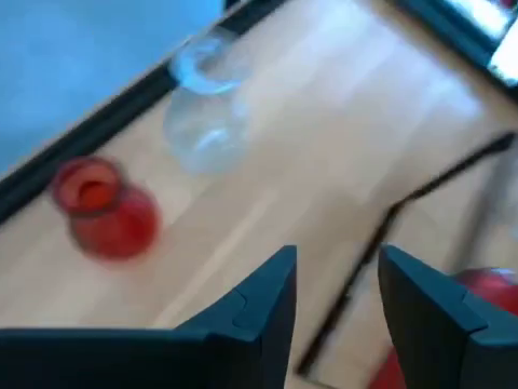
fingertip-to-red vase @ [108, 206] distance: 18.9 centimeters
